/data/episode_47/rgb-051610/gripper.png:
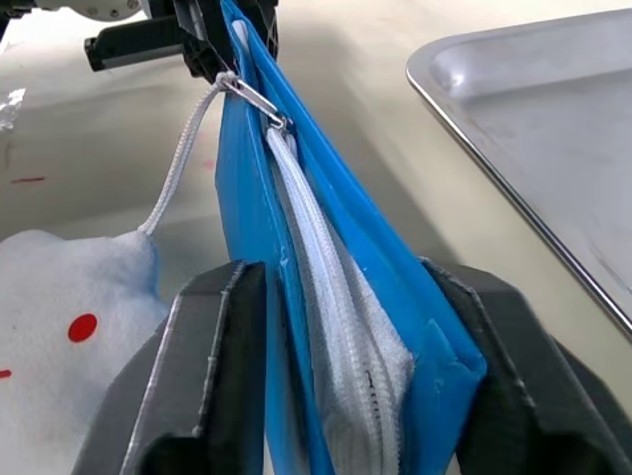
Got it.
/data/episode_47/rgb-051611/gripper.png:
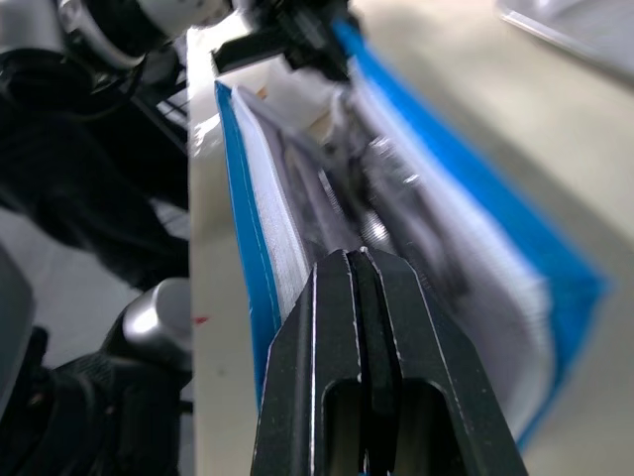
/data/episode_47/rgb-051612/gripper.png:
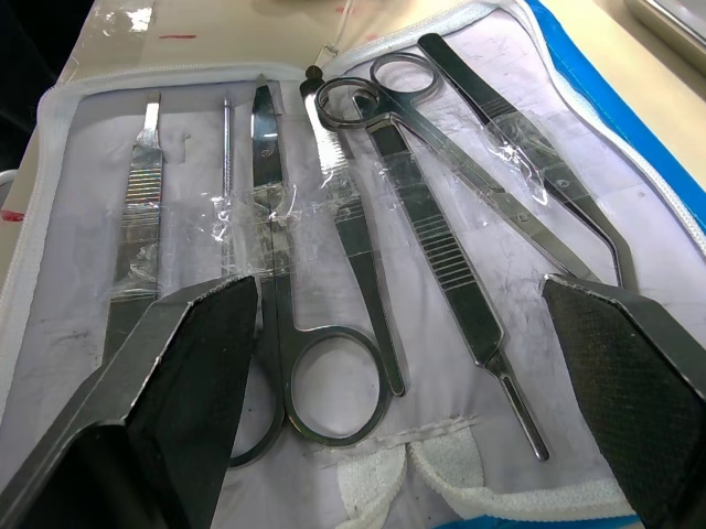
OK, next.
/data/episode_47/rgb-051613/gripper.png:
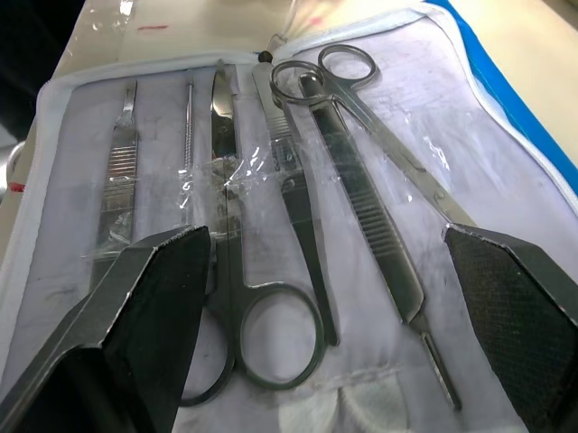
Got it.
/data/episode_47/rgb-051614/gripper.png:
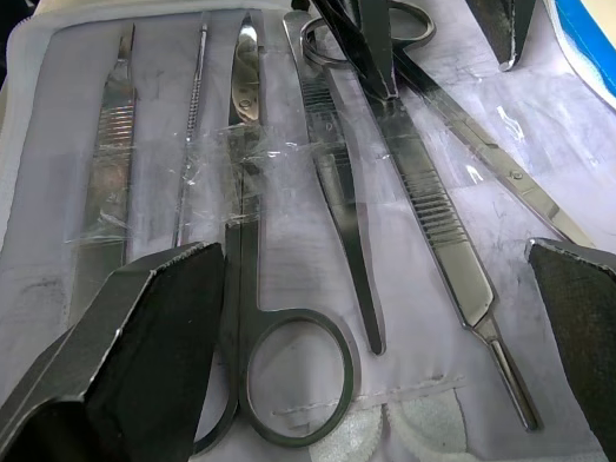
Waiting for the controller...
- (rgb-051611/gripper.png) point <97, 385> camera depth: 28 cm.
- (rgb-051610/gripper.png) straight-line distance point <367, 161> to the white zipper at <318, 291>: 16 cm.
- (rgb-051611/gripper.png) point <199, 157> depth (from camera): 30 cm.
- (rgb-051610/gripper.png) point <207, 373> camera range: 6 cm.
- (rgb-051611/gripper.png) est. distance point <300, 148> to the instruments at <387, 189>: 5 cm.
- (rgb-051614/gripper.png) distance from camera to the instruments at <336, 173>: 11 cm.
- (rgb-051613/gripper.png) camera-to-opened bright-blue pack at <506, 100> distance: 12 cm.
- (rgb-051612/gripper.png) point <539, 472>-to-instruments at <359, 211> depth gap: 4 cm.
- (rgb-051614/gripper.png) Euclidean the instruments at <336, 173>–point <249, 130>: 3 cm.
